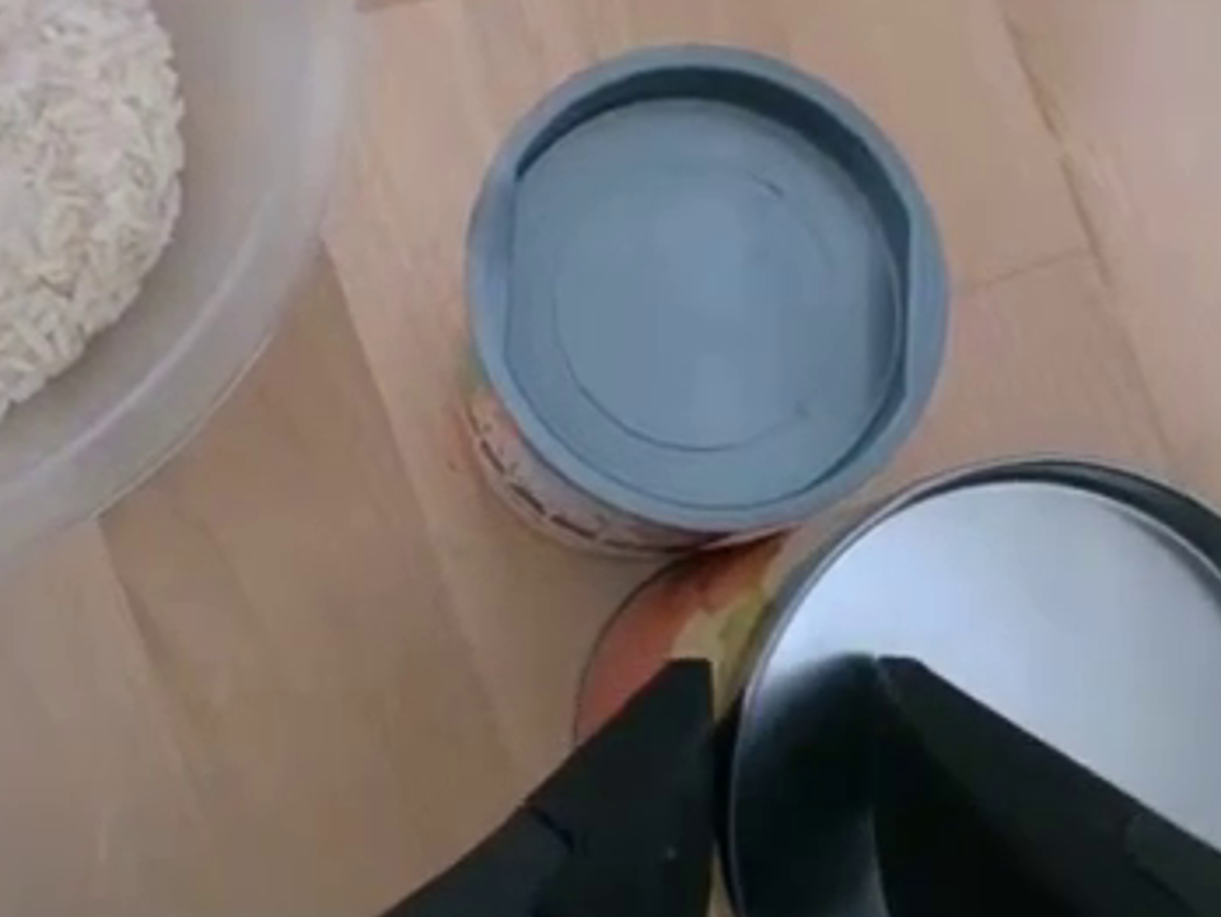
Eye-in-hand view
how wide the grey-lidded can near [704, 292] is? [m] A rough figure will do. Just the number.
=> 0.06
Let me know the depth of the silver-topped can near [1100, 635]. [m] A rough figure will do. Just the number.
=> 0.12
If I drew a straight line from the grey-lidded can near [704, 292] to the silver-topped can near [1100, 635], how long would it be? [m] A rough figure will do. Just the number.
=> 0.06
